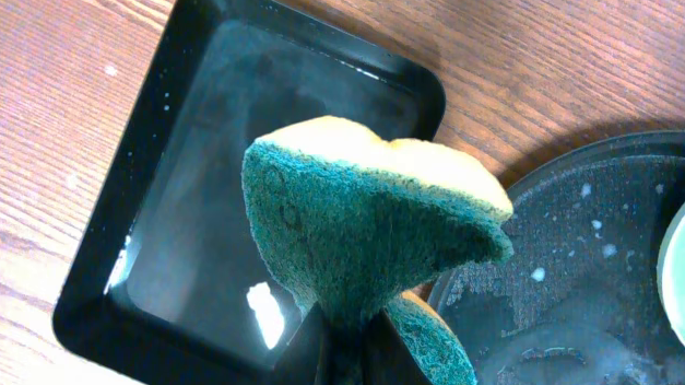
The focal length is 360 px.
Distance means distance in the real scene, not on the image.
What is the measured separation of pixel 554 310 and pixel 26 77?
442mm

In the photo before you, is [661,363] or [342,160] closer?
[342,160]

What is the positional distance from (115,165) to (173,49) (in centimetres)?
8.6

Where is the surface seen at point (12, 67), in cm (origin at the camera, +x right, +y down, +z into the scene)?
(-25.2, -9.6, 27.2)

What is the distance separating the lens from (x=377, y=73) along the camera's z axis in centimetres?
26.2

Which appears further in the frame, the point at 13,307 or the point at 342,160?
the point at 13,307

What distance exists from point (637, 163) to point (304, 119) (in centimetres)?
25.2

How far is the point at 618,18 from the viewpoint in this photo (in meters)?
0.262

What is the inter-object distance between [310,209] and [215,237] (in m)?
0.217

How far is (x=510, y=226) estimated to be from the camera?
0.867ft

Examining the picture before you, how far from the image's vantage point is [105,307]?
27.3 centimetres

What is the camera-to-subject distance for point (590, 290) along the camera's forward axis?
0.873 ft

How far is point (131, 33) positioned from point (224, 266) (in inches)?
7.52

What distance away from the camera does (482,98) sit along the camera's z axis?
26.7 cm

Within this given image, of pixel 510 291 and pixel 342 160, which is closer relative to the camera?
pixel 342 160

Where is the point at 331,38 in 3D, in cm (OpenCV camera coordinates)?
(-0.8, -10.7, 24.8)

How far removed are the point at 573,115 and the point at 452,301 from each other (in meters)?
0.168

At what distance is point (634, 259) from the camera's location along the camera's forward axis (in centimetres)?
26.4

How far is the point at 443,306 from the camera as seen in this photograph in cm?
26.7

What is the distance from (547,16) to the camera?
26.3cm

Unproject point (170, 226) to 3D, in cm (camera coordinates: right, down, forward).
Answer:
(-13.3, 2.7, 27.5)
